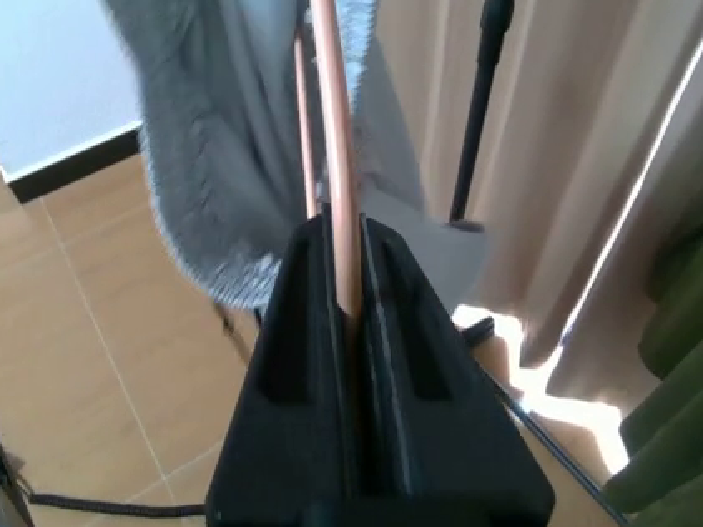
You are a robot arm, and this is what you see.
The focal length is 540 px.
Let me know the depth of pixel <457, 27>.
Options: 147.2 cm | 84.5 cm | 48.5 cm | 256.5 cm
84.5 cm
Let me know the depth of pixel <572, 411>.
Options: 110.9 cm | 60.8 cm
110.9 cm
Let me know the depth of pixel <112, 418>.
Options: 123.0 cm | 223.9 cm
123.0 cm
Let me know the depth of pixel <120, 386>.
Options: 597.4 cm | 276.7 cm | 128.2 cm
128.2 cm
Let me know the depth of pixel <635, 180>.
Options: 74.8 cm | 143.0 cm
74.8 cm
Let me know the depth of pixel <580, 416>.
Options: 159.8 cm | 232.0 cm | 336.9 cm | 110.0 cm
110.0 cm
